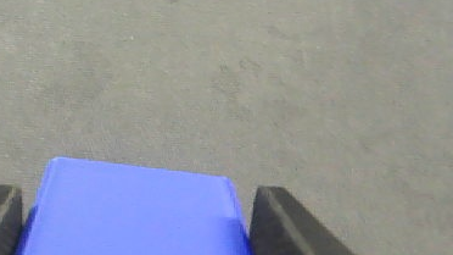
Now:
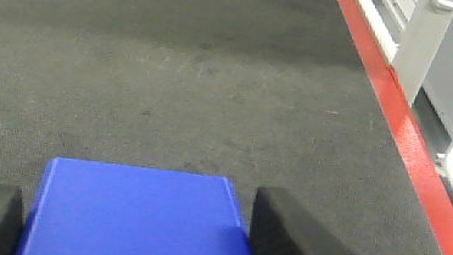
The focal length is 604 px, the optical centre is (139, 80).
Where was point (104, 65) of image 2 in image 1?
out of view
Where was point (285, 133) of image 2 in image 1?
[342, 6]
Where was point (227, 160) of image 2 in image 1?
[270, 55]
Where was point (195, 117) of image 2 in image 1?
out of view
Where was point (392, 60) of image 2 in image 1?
out of view
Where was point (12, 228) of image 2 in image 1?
on the gripper
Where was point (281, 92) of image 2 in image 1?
out of view
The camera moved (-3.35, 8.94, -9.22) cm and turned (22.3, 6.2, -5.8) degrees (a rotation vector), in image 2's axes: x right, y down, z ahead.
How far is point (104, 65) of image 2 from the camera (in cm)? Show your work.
Match in image 1: out of view, so can't triangulate
Depth ~ 60.7 cm
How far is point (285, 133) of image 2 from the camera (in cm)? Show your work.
Match in image 1: (342, 6)
Lens distortion: small
With the camera's turn undone = (342, 6) rotated by (-22.3, -6.2, 5.8) degrees = (271, 262)
Parallax in y = 262 - 133 = 129 px
Pixels from centre = 262 - 80 = 182 px
Depth = (focal length * move down - pixels from centre * move ahead) / parallax = (604 * 8.94 - 182 * (-9.22)) / 129 = (5399.76 - (-1678.04)) / 129 = 7077.8 / 129 = 54.9 cm
